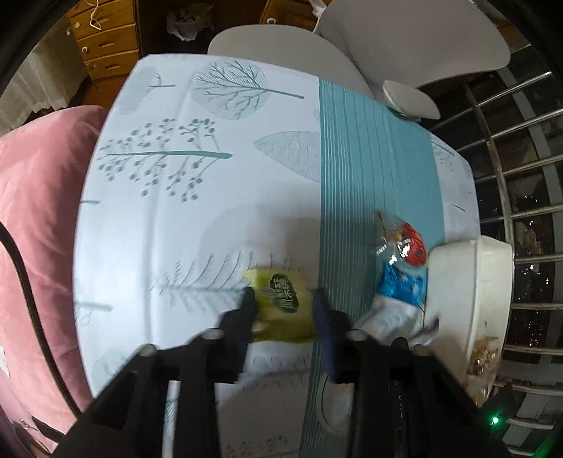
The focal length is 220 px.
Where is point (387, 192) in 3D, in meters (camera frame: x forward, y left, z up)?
(0.242, -0.128, 0.045)

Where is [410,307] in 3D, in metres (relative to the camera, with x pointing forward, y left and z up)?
(0.216, -0.154, -0.092)

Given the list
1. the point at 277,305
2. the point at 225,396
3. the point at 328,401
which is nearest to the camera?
the point at 277,305

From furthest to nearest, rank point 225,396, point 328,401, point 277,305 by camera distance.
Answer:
point 328,401
point 225,396
point 277,305

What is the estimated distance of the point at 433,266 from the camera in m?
0.24

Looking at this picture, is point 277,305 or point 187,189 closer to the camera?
point 277,305

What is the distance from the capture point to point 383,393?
44mm

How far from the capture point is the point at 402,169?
259mm

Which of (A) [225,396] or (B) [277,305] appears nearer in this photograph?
(B) [277,305]

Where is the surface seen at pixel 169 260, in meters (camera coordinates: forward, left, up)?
(0.159, 0.090, -0.024)

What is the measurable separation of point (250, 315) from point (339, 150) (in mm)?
199

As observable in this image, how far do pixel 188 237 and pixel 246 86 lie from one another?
0.17 m

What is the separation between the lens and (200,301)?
162 mm

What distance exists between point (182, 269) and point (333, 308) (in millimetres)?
141

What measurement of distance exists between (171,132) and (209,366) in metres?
0.19

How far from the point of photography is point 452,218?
29.5cm

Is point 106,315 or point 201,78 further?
point 201,78

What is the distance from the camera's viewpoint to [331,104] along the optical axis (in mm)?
236

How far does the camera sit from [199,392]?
4.6 cm

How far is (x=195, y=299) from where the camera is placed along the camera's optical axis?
16.1cm

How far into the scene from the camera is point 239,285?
17.4 centimetres

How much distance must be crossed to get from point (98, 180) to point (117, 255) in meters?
0.07

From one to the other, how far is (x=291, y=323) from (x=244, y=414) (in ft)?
0.45
